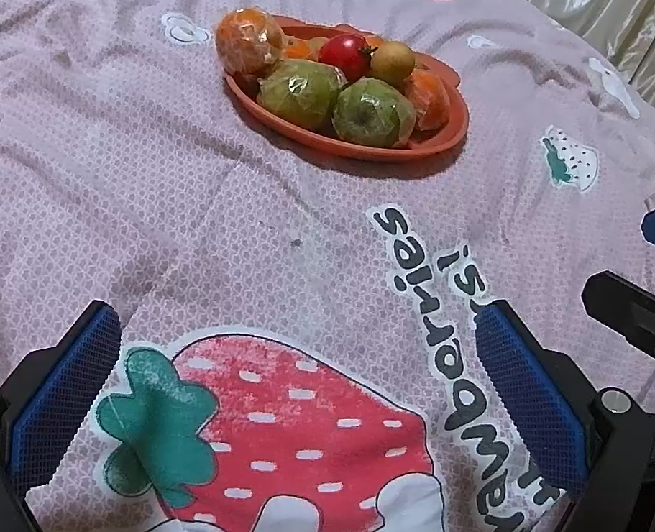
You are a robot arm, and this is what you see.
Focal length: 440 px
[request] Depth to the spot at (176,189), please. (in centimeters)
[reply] Seen from the camera, the spot at (176,189) lies at a depth of 18.9 cm.
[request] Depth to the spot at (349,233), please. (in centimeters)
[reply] Seen from the camera, the spot at (349,233) lies at a depth of 20.9 cm.
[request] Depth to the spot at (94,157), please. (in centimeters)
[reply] Seen from the camera, the spot at (94,157) lies at a depth of 18.2 cm.
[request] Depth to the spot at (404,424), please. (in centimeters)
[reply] Seen from the camera, the spot at (404,424) lies at a depth of 16.7 cm.
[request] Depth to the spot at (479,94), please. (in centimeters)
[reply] Seen from the camera, the spot at (479,94) lies at a depth of 30.1 cm.
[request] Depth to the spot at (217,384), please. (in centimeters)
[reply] Seen from the camera, the spot at (217,384) lies at a depth of 15.2 cm.
